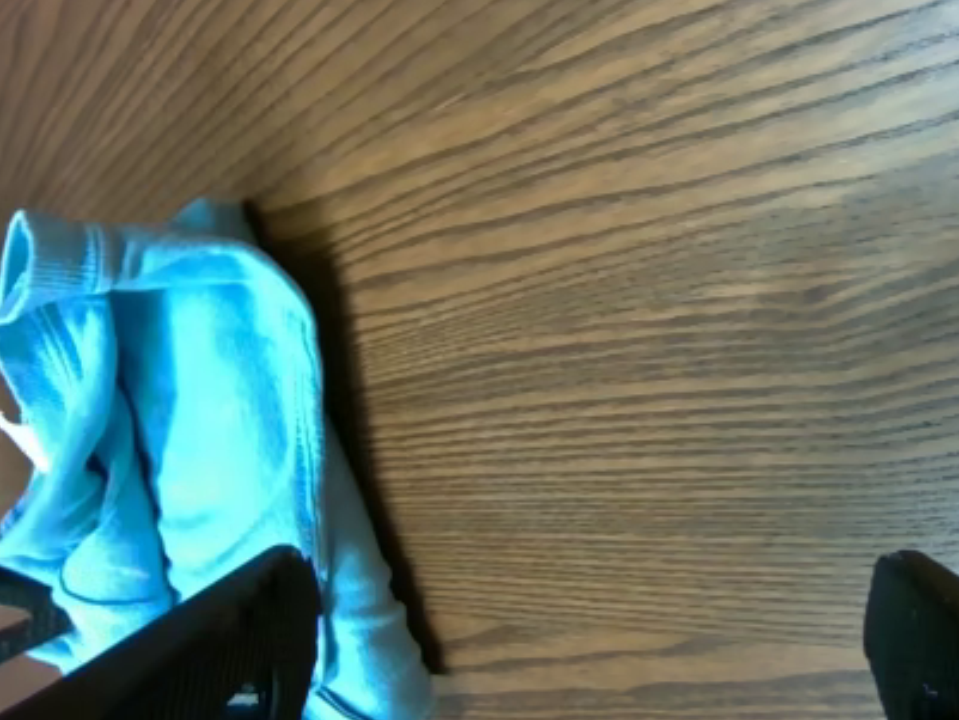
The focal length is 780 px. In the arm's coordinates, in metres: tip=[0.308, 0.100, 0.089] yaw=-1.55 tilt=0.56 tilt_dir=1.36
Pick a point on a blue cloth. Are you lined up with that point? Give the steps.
Blue cloth: pixel (149, 324)
Where the gripper would land: (823, 345)
Error right in the picture ~ -0.217 m
Error up in the picture ~ -0.025 m (measured parallel to the ground, though from here the point appears above the landing spot)
Picture right, in the arm's axes = (cos(yaw), sin(yaw)) = (cos(-1.55), sin(-1.55)) = (0.021, -1.000)
Picture up, in the arm's axes = (-sin(yaw), cos(yaw)) = (1.000, 0.021)
Move = error right * picture right + error up * picture up = -0.217 * (0.021, -1.000) + (-0.025) * (1.000, 0.021) = (-0.030, 0.216) m
Goal = tip + move = (0.308, 0.100) + (-0.030, 0.216) = (0.278, 0.316) m
Distance to move = sqrt((-0.030)**2 + 0.216**2) = 0.218 m
Lined up (within 0.02 m)? 0.218 >= 0.02, so no
